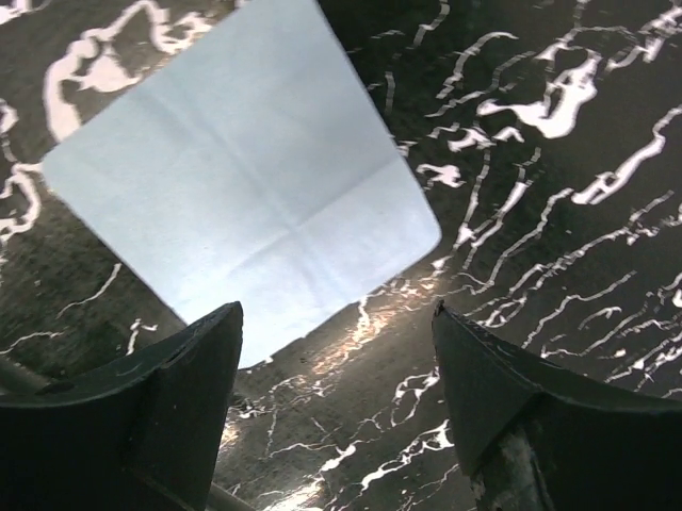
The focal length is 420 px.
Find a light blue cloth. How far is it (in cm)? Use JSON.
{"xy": [245, 178], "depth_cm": 18.7}
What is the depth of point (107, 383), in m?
0.076
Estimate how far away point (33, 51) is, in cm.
15.6
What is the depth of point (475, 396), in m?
0.104
